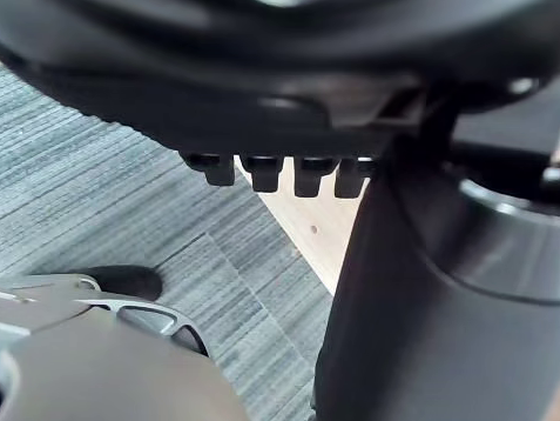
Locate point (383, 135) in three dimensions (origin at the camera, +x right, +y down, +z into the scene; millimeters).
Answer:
(18, -13, 61)

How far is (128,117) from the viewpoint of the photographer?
0.06m

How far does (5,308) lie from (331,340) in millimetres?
143

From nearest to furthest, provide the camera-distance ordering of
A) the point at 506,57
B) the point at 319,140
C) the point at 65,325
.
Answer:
the point at 506,57 → the point at 319,140 → the point at 65,325

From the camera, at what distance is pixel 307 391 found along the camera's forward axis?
0.60 meters

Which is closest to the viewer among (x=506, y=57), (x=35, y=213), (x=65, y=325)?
(x=506, y=57)

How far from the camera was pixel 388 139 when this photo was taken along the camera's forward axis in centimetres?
6.2

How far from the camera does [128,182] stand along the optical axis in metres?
0.57

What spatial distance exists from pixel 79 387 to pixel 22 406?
0.02m

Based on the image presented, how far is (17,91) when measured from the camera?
1.772 ft

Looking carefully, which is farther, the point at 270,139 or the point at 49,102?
the point at 49,102

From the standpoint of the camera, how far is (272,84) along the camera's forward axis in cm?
5.0

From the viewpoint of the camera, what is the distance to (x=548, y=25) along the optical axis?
4.4 centimetres

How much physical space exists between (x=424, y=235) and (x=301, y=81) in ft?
0.09

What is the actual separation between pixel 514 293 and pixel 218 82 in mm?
49

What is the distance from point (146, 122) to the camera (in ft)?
0.21

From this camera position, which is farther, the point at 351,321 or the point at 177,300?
the point at 177,300

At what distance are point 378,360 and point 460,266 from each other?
0.02 m

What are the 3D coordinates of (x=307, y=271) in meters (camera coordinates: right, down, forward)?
(0.050, 0.111, 0.641)

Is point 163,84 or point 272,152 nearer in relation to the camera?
point 163,84

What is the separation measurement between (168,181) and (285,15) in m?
0.58

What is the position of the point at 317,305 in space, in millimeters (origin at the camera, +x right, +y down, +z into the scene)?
(69, 174, 637)

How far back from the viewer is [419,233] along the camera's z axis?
50 mm
